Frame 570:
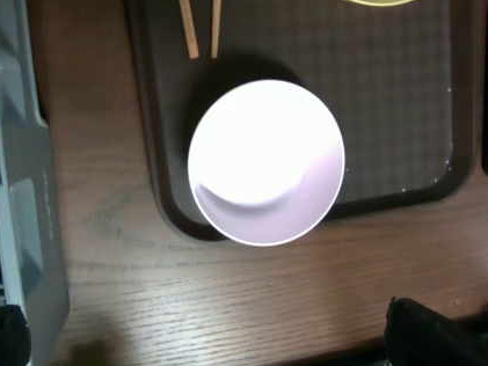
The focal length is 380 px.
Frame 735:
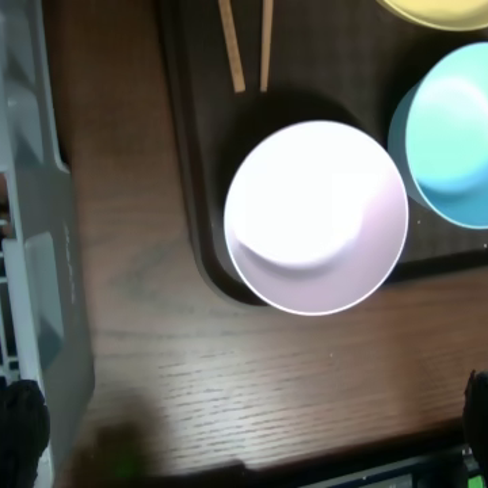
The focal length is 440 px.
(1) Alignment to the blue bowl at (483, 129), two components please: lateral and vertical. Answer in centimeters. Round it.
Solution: Roughly 18 cm to the right and 0 cm up.
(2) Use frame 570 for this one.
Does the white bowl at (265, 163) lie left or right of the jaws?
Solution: I'm going with right.
